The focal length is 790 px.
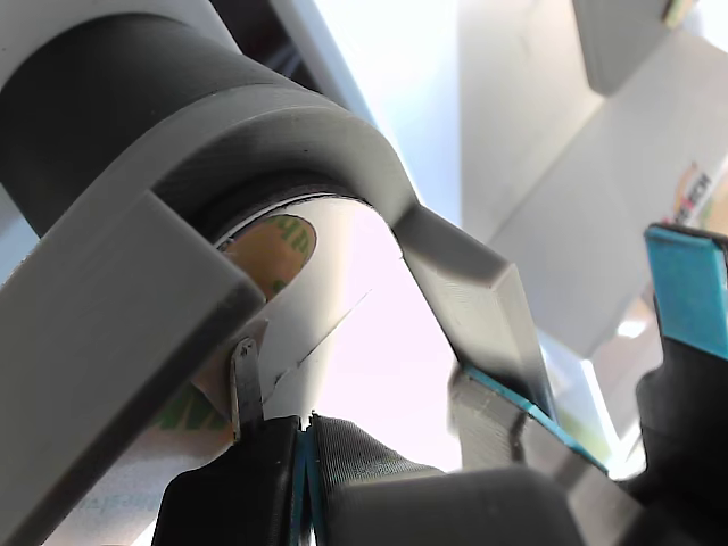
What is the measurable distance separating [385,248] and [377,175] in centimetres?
1.2

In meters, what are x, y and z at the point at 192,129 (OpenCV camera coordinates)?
(-0.024, -0.022, 0.099)

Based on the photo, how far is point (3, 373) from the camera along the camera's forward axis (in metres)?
0.084

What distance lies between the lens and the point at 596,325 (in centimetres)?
32.8

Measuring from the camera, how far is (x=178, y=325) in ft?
0.270

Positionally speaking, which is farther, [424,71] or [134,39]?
[424,71]

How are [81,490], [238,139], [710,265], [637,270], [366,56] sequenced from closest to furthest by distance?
[81,490]
[238,139]
[710,265]
[366,56]
[637,270]

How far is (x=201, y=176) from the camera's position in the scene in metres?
0.100

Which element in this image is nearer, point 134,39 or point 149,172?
point 149,172

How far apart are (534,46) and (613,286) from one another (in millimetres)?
110

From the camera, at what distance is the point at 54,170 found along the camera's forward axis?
0.110 m

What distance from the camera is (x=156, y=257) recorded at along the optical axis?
88mm

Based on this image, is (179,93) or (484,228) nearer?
(179,93)

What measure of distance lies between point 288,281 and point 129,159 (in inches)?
1.16

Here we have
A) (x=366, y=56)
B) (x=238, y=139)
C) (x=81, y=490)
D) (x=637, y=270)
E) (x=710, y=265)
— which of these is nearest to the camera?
(x=81, y=490)

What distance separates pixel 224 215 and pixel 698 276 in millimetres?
116

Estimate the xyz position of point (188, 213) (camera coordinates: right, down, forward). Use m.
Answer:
(-0.025, -0.010, 0.101)

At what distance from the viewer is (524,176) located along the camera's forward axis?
35.5cm

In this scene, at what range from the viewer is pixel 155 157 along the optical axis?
97 mm

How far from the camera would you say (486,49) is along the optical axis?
0.289 m

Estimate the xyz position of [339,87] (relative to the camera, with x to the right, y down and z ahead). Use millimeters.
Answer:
(-13, -69, 257)

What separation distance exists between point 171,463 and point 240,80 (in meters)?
0.059

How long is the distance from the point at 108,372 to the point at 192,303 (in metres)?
0.012
